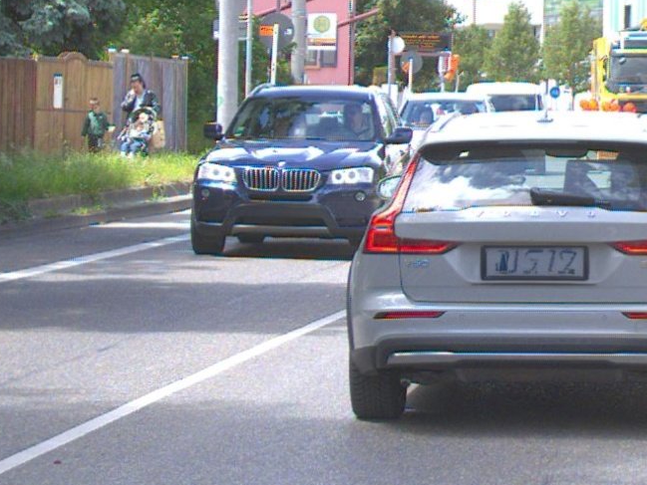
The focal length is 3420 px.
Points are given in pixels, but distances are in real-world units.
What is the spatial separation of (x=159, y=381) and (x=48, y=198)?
63.7 ft

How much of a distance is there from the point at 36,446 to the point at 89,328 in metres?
7.50

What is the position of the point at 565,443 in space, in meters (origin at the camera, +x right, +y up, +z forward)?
(1.09, -0.90, 15.37)

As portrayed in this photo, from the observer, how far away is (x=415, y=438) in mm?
15642

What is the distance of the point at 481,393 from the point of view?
15.4 metres

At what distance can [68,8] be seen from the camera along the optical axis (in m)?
59.4

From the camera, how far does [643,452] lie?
15027 millimetres

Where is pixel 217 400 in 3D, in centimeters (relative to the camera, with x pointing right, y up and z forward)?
(-53, -79, 1724)

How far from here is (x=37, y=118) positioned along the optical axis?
51928 millimetres

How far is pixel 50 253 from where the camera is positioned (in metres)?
32.4

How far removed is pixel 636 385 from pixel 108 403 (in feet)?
10.6

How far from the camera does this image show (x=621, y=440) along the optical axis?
51.0 feet

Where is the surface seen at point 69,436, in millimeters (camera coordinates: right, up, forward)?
(-1147, -871, 15509)

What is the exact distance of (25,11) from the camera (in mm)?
59376

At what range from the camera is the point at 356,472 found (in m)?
14.4
